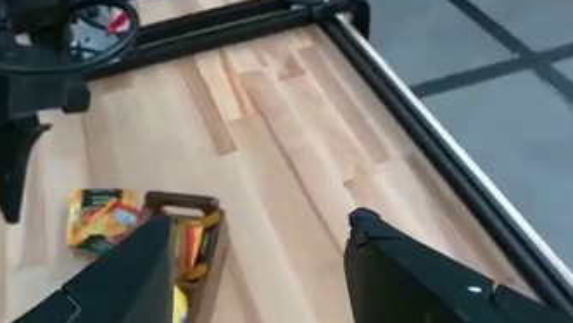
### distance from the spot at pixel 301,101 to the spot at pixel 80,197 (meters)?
~0.287 m.

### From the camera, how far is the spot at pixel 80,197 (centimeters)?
~57.9 cm.

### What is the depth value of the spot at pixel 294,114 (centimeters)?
~68.3 cm.

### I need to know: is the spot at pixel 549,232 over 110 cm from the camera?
Yes.

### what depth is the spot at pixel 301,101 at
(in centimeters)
~69.8 cm.

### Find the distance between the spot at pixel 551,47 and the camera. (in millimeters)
~2243 mm.

